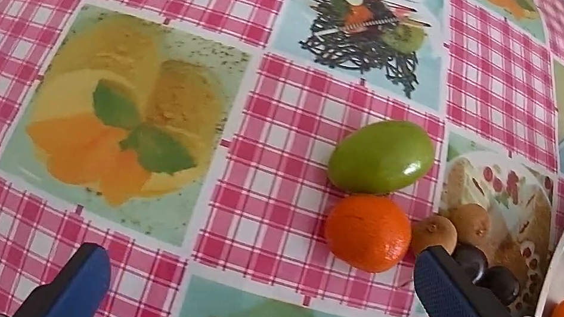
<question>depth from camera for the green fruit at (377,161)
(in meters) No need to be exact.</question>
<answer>about 0.17 meters</answer>
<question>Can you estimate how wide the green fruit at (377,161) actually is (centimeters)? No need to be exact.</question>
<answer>about 4 centimeters</answer>
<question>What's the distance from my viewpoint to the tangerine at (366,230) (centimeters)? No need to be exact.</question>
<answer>about 15 centimeters</answer>
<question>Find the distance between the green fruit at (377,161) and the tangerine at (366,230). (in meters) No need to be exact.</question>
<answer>about 0.04 meters</answer>
